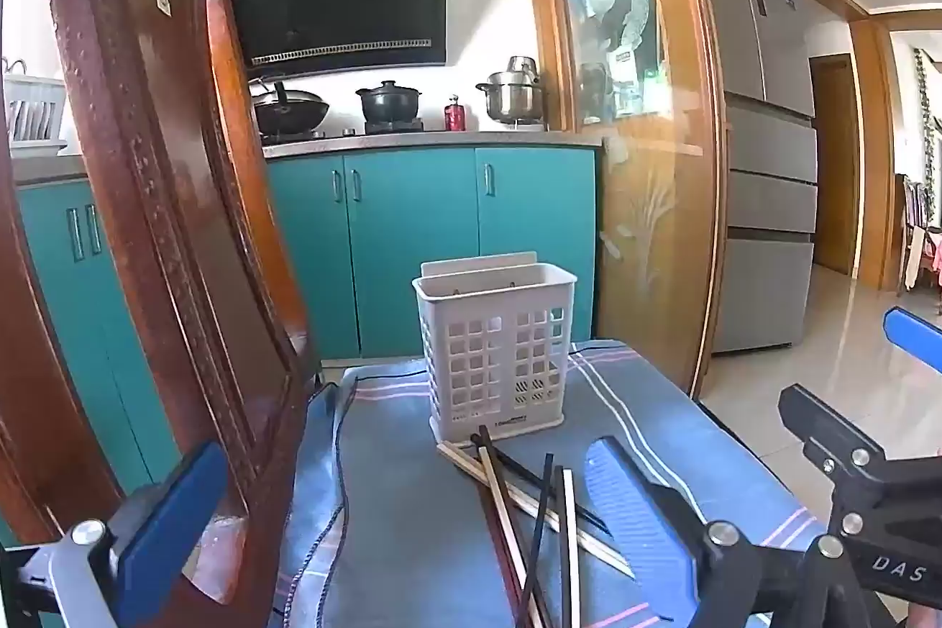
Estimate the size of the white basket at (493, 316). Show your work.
Real size ≈ 18.1 cm
Edges: (491, 256), (511, 435)
Size in pixels = √((511 − 491)² + (435 − 256)²) = 180 px
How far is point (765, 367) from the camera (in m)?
1.274
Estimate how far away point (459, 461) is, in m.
0.385
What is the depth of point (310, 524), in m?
0.317
